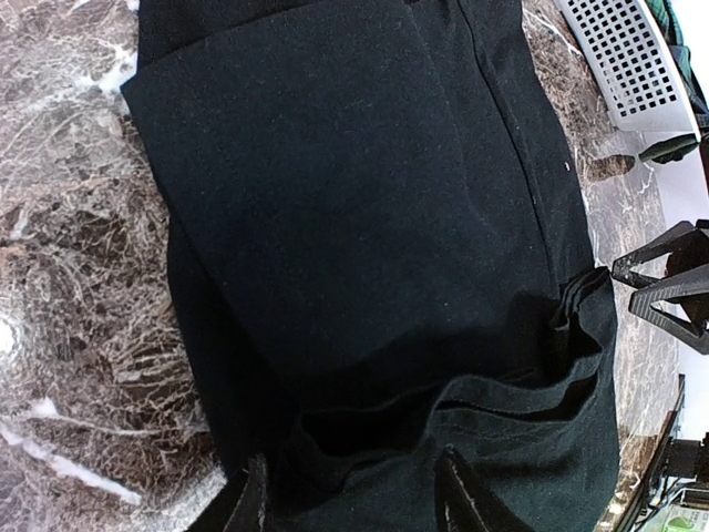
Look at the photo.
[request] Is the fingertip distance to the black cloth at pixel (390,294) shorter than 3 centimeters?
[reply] No.
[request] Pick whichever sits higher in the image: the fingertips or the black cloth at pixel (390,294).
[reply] The black cloth at pixel (390,294).
